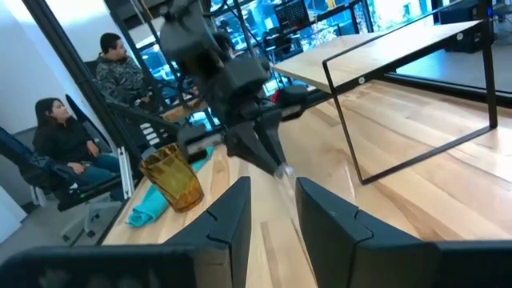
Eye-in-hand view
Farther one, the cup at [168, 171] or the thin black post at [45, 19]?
thin black post

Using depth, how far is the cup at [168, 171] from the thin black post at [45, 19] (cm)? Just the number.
51.7

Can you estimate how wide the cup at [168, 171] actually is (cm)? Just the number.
6.7

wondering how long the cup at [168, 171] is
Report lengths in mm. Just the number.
127

